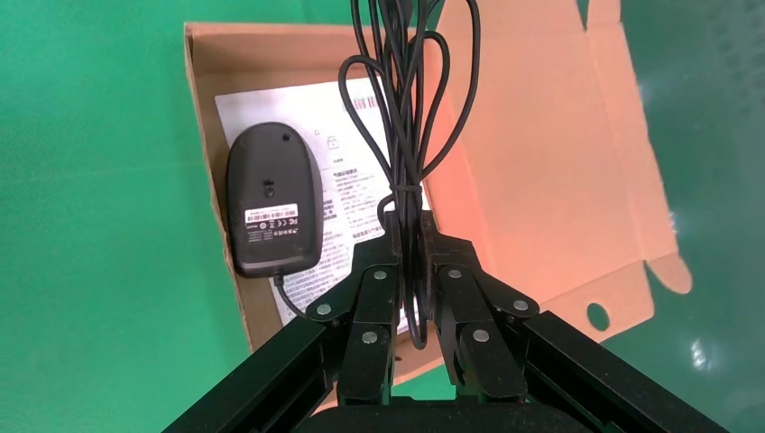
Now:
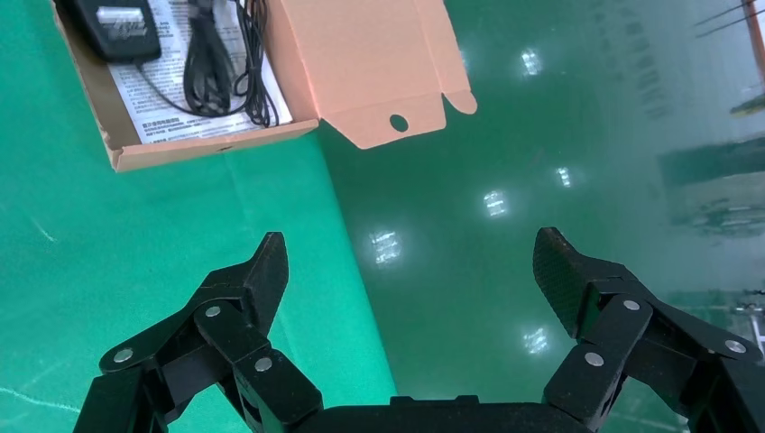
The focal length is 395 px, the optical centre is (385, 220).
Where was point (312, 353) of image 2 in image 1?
out of view
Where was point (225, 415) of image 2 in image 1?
out of view
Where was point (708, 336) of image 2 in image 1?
on the gripper
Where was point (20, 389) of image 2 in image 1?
out of view
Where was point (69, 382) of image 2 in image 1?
out of view
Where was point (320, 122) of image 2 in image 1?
hidden
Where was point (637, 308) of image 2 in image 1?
on the gripper
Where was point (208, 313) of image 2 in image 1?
on the gripper
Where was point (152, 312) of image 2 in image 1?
out of view
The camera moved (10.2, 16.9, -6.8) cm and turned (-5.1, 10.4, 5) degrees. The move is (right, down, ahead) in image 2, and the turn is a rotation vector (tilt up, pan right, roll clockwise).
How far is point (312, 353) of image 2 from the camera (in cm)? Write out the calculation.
Match in image 1: out of view, so can't triangulate
Estimated depth ~ 42.1 cm
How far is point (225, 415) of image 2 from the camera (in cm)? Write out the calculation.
Match in image 1: out of view, so can't triangulate
Estimated depth ~ 36.2 cm
